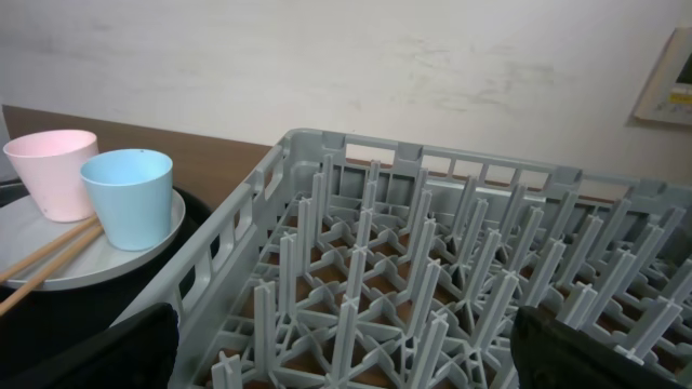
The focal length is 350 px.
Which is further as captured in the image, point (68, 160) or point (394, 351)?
point (68, 160)

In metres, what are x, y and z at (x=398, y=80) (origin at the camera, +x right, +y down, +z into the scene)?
(0.089, -0.182, 0.564)

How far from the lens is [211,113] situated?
64.8 cm

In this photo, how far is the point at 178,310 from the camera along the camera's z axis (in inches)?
8.33

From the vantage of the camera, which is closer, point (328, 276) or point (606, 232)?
point (328, 276)

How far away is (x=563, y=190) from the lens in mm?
419

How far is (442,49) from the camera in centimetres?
53.2

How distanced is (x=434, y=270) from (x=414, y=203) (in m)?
0.187

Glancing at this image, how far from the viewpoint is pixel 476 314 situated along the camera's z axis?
0.315m

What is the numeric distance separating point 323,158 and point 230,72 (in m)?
0.278

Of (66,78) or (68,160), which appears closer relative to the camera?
(68,160)

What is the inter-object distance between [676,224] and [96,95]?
2.994 ft

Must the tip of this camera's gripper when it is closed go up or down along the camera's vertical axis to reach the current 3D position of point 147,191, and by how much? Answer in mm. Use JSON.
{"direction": "up", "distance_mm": 36}

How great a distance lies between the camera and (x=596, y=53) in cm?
50.1

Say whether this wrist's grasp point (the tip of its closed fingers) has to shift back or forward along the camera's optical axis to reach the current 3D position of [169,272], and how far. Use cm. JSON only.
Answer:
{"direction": "forward", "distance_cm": 10.9}

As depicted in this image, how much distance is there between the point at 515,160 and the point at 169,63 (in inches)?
22.89

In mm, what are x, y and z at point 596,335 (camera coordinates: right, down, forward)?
(228, 128, 312)

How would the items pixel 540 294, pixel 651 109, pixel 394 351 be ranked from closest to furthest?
pixel 394 351
pixel 540 294
pixel 651 109

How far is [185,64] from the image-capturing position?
61.1 cm

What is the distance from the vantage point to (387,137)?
614 mm

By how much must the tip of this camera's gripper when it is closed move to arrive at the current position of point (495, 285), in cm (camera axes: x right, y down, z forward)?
(11.3, 3.3, 16.2)

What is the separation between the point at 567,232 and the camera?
0.436 meters

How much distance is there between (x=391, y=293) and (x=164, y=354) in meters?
0.256

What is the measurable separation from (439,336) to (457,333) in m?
0.092

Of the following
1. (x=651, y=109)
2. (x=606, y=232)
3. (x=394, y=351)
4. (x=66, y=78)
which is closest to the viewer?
(x=394, y=351)

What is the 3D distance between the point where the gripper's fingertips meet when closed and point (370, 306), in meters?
0.218

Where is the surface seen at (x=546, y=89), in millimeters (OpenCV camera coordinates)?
(313, -160, 535)
